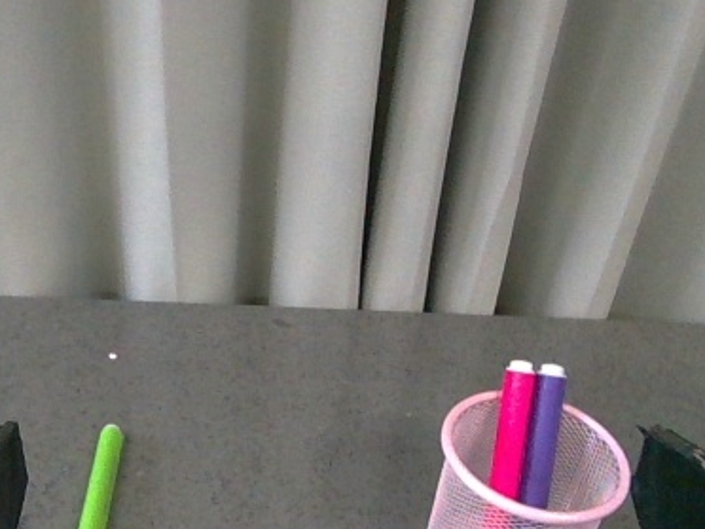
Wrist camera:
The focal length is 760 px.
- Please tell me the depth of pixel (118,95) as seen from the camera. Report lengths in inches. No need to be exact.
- 23 in
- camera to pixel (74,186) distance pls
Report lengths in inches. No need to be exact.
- 24 in
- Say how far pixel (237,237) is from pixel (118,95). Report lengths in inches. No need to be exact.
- 6 in
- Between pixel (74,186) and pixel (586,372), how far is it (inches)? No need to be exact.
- 18 in
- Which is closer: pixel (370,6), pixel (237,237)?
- pixel (370,6)
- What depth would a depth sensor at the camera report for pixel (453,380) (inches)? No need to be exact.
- 24 in
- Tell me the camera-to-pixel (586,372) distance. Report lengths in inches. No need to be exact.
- 25 in
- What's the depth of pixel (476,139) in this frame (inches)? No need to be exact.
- 24 in
